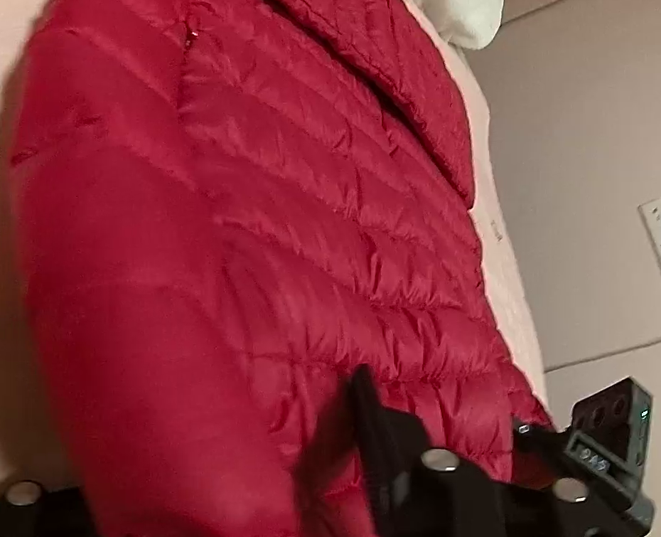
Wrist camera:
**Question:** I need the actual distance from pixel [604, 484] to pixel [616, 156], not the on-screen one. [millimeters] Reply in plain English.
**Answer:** In the real scene, pixel [604, 484] and pixel [616, 156] are separated by 1308 mm, point to point.

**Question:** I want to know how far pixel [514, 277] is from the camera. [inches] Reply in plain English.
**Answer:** Measured from the camera, pixel [514, 277] is 32.7 in away.

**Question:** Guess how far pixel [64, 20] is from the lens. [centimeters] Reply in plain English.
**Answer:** Along the camera's viewing axis, pixel [64, 20] is 8.8 cm out.

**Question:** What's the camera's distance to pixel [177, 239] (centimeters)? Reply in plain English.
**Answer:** The range from the camera to pixel [177, 239] is 7.9 cm.

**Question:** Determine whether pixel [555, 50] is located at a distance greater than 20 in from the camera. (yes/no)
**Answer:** yes

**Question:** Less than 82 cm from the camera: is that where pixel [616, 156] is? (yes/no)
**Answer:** no

